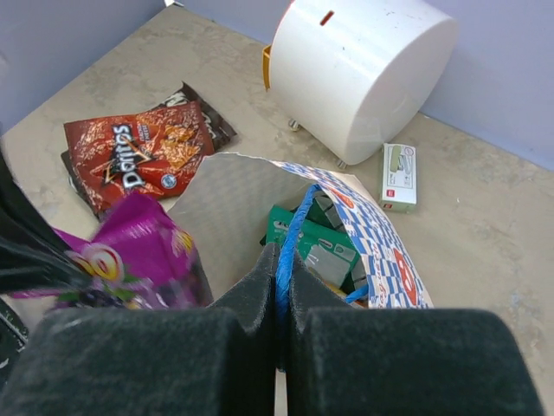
The Euclidean distance from the green packet at <327, 251> to the red-brown chips bag at <149, 152> measures 0.358 meters.
The true width of the small white box is 0.057 meters.
The estimate for the length of the small white box is 0.117 meters.
Measured from the camera, the green packet at <327, 251> is 0.462 meters away.
